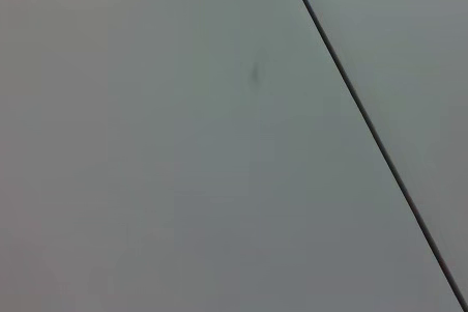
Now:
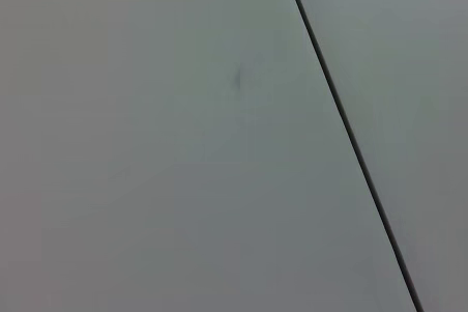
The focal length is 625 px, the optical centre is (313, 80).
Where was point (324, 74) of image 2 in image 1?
[337, 66]
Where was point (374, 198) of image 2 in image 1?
[399, 184]
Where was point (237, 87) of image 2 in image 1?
[252, 88]
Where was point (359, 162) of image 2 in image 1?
[381, 150]
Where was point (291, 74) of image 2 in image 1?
[304, 69]
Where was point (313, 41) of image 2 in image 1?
[322, 36]
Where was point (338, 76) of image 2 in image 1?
[350, 67]
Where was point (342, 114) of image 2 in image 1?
[358, 105]
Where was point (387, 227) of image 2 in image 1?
[415, 211]
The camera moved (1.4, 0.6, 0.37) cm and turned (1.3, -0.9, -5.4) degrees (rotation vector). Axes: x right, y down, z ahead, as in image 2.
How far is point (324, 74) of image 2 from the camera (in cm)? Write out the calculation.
Match in image 1: (337, 66)
Lens distortion: small
Without the rotation = (337, 66) rotated by (-1.3, 0.9, 5.4) degrees = (347, 83)
Disparity in x = 347 − 324 = 23 px
Pixels from centre = 347 − 313 = 34 px
Depth = (focal length × move right − pixels from centre × move ahead) ÷ disparity = (625 × 1.4 − 34 × 0.37) ÷ 23 = (875 − 12.58) ÷ 23 = 862.42 ÷ 23 = 37.5 cm
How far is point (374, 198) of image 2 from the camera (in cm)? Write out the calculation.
Match in image 1: (399, 184)
Lens distortion: small
Without the rotation = (399, 184) rotated by (-1.3, 0.9, 5.4) degrees = (398, 207)
Disparity in x = 398 − 374 = 24 px
Pixels from centre = 398 − 313 = 85 px
Depth = (focal length × move right − pixels from centre × move ahead) ÷ disparity = (625 × 1.4 − 85 × 0.37) ÷ 24 = (875 − 31.45) ÷ 24 = 843.55 ÷ 24 = 35.1 cm
